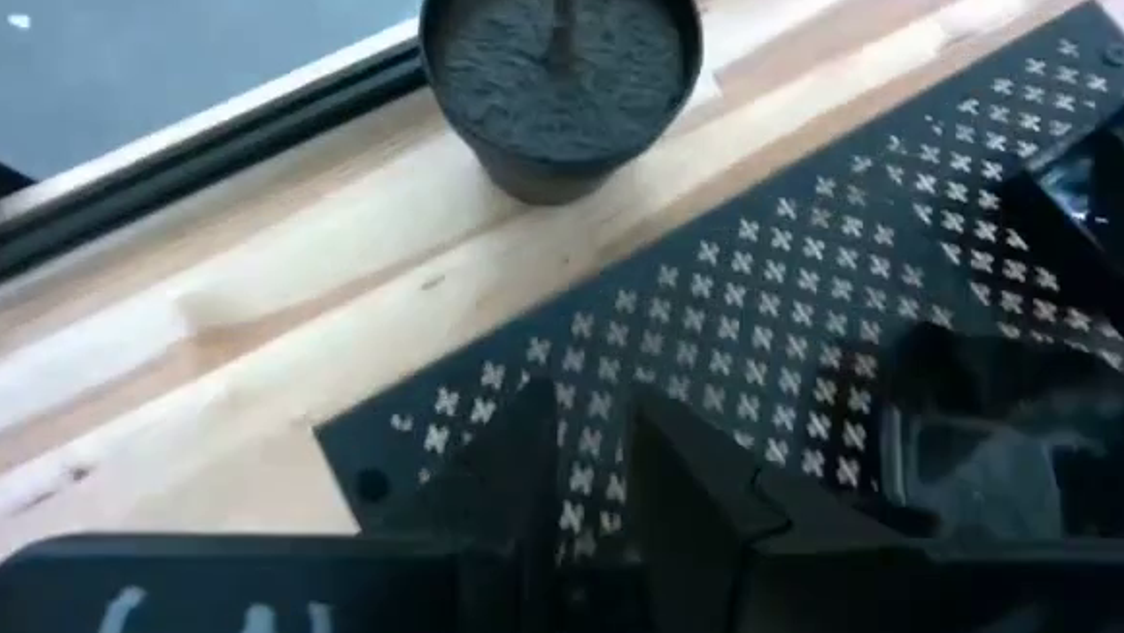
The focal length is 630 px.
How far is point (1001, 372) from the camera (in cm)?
17.6
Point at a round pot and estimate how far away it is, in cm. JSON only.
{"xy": [548, 171], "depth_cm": 26.6}
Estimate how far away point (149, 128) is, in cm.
125.4
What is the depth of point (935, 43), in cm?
38.6
